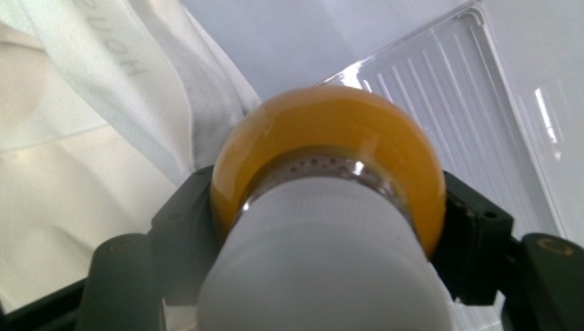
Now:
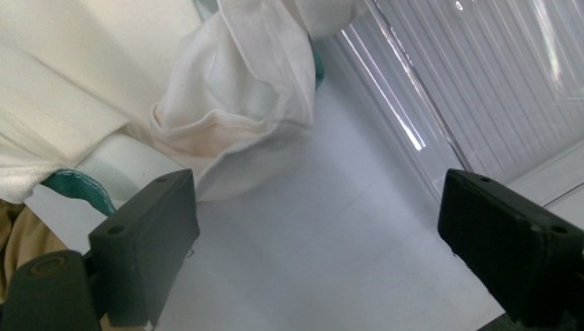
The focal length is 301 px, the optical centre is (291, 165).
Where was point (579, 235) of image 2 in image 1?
on the gripper
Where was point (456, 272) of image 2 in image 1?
out of view
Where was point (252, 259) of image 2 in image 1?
out of view
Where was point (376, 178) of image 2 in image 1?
out of view
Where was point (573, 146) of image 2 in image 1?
out of view
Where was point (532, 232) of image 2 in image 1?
on the gripper
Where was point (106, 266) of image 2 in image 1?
on the gripper
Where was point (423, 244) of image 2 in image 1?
out of view
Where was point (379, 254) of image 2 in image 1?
out of view
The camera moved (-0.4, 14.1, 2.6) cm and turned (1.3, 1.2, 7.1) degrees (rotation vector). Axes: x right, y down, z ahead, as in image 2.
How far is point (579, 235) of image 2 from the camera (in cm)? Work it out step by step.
Match in image 1: it moves with the camera, so can't triangulate
Estimated depth ≈ 6.1 cm
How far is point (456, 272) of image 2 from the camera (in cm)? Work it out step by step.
Match in image 1: out of view, so can't triangulate
Estimated depth ≈ 22.8 cm
